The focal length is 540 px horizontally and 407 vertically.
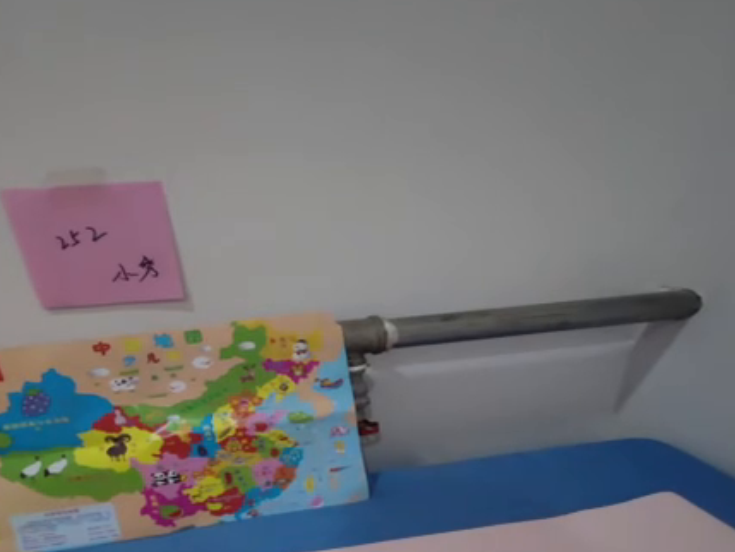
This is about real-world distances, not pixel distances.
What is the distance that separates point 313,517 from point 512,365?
0.352 metres

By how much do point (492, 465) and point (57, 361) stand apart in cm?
48.8

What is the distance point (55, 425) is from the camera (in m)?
0.459

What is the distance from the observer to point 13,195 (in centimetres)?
50.2

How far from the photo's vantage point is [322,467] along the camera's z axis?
0.518 meters

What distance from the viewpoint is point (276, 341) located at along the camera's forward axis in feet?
1.710

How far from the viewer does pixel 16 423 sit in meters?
0.451

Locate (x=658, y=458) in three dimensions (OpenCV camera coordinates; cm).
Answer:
(31.0, 25.5, 57.6)

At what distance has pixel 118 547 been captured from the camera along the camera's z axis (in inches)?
17.24

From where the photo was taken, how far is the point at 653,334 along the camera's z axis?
729 millimetres

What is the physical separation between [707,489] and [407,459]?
0.318 metres

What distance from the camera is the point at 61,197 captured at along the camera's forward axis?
1.676 ft

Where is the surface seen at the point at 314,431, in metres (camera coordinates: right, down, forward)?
(-0.051, 0.205, 0.519)

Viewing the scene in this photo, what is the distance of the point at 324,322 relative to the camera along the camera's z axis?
0.536 metres

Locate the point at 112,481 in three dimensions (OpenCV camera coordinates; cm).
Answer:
(-25.0, 25.8, 45.7)
